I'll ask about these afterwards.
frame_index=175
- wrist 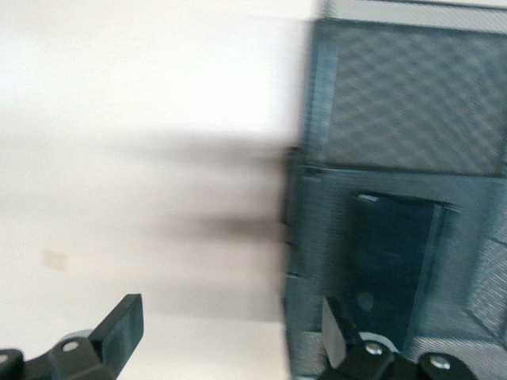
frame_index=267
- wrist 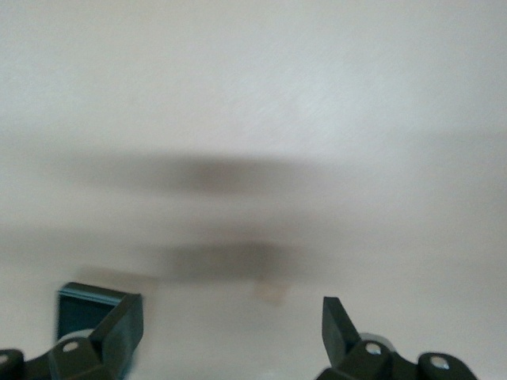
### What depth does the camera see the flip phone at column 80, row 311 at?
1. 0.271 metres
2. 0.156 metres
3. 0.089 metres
1

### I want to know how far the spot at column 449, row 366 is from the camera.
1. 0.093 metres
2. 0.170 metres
1

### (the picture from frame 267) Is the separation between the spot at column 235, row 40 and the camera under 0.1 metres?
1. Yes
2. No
2

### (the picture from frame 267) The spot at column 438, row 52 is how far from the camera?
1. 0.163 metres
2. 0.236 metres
2

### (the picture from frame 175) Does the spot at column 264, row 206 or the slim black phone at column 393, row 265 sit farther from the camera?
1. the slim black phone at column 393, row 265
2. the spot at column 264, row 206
2

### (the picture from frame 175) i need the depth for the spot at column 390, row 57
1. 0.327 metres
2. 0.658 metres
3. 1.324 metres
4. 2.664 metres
1

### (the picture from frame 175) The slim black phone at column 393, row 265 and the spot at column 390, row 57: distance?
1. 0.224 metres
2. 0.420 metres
1

